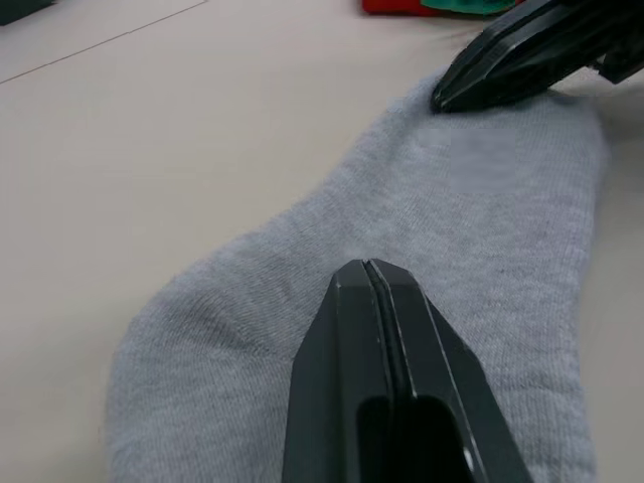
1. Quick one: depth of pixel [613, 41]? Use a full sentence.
The estimated depth of pixel [613, 41] from the camera is 14.7 centimetres.
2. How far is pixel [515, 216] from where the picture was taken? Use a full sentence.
Pixel [515, 216] has a depth from the camera of 11.1 centimetres.
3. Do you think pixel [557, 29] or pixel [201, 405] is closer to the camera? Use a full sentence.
Comparing how far pixel [557, 29] and pixel [201, 405] are from the camera, the nearer is pixel [201, 405].
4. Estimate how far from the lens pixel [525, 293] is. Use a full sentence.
Pixel [525, 293] lies at roughly 9.0 centimetres from the camera.
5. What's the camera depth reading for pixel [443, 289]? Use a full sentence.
The distance from the camera to pixel [443, 289] is 9.6 centimetres.
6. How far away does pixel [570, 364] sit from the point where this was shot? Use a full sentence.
From where the picture was taken, pixel [570, 364] is about 7.5 centimetres away.
